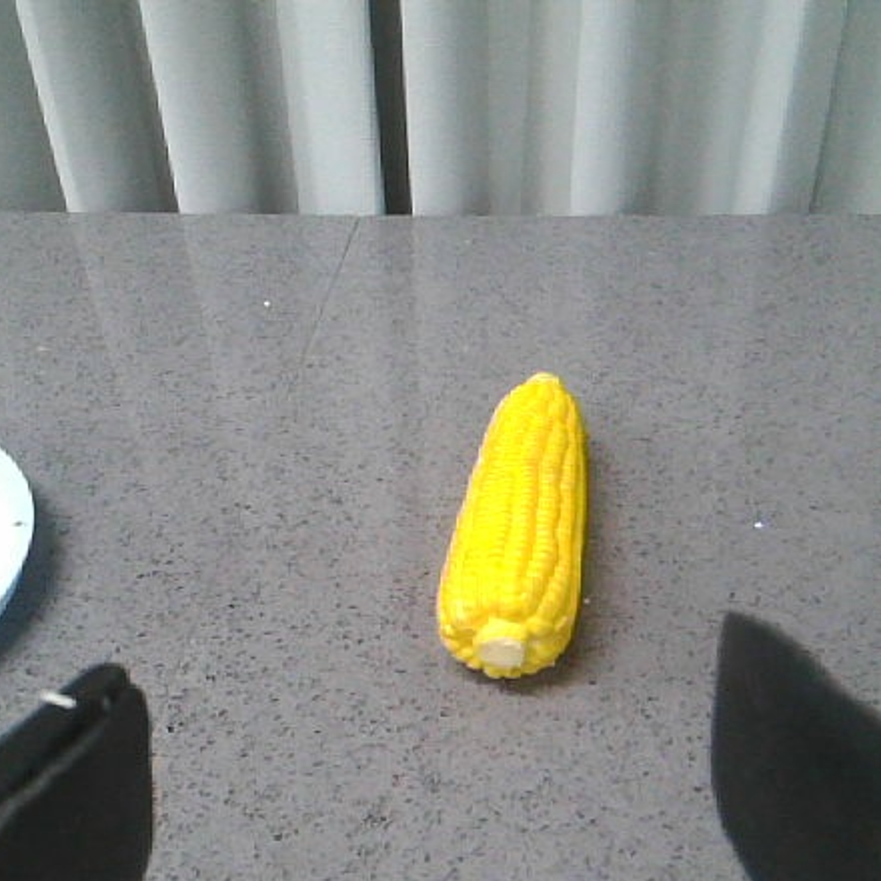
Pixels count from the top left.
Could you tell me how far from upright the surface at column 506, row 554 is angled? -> 78 degrees
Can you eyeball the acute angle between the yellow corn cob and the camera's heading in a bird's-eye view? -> 11 degrees
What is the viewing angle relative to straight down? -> 55 degrees
